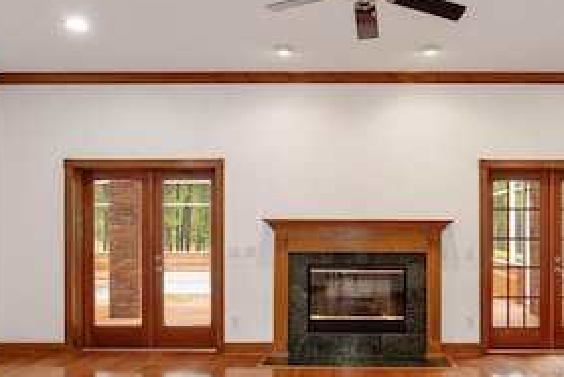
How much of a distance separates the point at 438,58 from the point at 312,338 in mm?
3216

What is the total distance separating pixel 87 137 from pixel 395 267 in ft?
12.1

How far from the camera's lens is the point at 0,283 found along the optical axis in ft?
21.0

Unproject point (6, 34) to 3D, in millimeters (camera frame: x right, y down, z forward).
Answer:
(-2369, -1322, 5318)

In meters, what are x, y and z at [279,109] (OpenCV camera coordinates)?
(0.01, -0.84, 6.16)

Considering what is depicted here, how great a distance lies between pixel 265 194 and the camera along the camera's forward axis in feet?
20.0

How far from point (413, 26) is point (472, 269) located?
2669 millimetres

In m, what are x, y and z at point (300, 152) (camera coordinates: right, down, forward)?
(0.25, -0.37, 6.08)

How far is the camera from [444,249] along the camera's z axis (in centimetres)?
577

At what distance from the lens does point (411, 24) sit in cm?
458

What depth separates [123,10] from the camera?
4.62 metres

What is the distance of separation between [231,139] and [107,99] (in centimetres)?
145

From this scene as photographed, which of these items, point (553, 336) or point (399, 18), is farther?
point (553, 336)

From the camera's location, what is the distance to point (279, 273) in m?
5.94

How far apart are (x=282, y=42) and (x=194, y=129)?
163 centimetres

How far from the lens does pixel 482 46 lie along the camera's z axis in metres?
5.02

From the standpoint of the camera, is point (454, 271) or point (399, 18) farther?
point (454, 271)

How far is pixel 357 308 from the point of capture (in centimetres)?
591

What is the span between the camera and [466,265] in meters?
5.72

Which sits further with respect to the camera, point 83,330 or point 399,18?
point 83,330

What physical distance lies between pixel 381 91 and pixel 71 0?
10.2 ft
